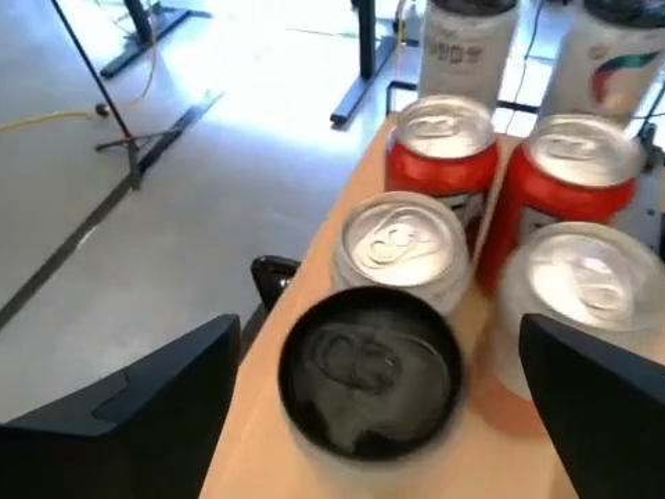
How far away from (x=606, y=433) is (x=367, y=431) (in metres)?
0.061

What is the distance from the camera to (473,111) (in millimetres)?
247

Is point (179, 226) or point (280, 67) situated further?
point (280, 67)

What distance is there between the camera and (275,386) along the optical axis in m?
0.287

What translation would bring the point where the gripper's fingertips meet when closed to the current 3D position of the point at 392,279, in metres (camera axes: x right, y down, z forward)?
(0.015, -0.008, 0.080)

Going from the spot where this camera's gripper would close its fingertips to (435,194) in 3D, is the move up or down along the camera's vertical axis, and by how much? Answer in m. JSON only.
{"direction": "up", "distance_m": 0.049}

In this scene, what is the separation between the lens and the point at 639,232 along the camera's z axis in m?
0.485

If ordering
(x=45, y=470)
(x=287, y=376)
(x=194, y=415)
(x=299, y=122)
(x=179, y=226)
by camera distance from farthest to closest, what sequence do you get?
(x=299, y=122), (x=179, y=226), (x=287, y=376), (x=194, y=415), (x=45, y=470)

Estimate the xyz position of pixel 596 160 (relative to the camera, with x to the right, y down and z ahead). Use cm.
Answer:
(12.9, -4.4, 21.9)

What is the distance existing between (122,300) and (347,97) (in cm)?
132.5

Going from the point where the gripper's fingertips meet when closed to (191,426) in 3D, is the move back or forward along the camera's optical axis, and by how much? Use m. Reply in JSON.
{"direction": "back", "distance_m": 0.029}

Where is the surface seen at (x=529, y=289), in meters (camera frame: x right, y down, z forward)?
(0.080, 0.016, 0.180)

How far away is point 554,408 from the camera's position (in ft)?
0.293

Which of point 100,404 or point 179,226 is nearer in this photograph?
point 100,404

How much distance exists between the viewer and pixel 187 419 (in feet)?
0.258

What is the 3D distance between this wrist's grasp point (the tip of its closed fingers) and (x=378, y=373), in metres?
0.025

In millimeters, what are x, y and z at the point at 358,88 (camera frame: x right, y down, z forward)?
(122, -776, 2164)

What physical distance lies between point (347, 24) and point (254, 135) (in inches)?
41.58

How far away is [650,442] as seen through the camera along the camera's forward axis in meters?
0.066

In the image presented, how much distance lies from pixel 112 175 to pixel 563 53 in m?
1.998

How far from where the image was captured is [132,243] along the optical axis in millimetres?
1685

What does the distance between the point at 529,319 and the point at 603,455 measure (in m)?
0.032

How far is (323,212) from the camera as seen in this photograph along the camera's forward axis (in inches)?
67.40

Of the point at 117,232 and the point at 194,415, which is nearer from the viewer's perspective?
the point at 194,415

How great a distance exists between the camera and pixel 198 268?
5.225 ft

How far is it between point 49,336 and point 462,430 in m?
1.580

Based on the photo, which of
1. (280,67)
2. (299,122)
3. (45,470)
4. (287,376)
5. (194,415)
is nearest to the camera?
(45,470)
